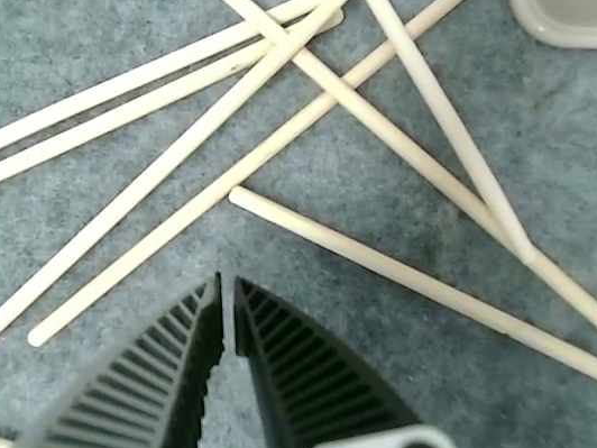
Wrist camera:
Q1. Any idea how far point x=541, y=412 is from point x=195, y=231?
(a) 10 in (b) 5 in (c) 2 in
A1. (b) 5 in

Q2. depth of point x=195, y=231
(a) 6 in (b) 3 in
A2. (a) 6 in

Q3. Quick one: depth of point x=400, y=224?
(a) 6 in (b) 17 in (c) 9 in (d) 12 in
A3. (a) 6 in

Q4. Tell me how far into the scene point x=450, y=354 sits, measured from the camera.
(a) 37 in (b) 20 in (c) 11 in (d) 6 in
A4. (d) 6 in

Q5. Find the depth of point x=541, y=412.
(a) 6 in (b) 9 in
A5. (a) 6 in

Q6. What's the distance to point x=162, y=193 from the camera position?
(a) 2 in (b) 6 in (c) 11 in (d) 4 in
A6. (b) 6 in

Q7. Looking at this photo, what's the depth of point x=584, y=336?
A7. 6 in.

Q8. Distance between point x=400, y=224 and point x=37, y=277 please
(a) 8 in (b) 3 in (c) 13 in (d) 5 in
A8. (d) 5 in

